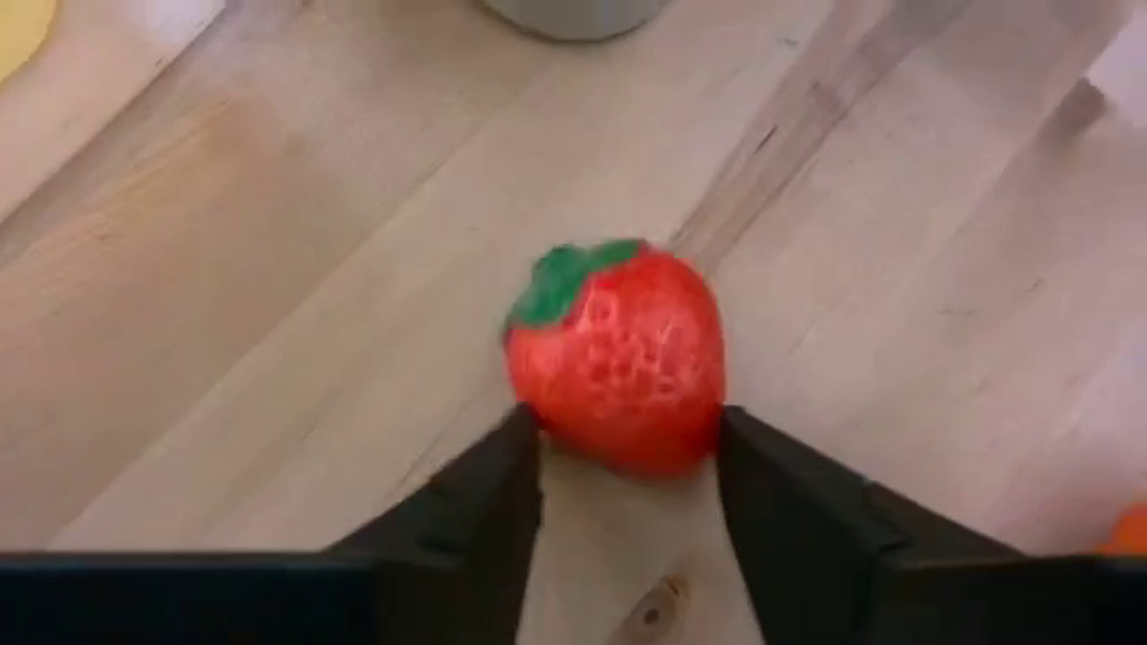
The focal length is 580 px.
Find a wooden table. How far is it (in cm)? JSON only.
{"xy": [235, 323], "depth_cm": 11.0}
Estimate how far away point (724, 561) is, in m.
0.114
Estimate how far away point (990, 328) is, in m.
0.123
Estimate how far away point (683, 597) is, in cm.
11.3
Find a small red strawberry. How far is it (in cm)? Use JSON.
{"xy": [619, 361], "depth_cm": 9.7}
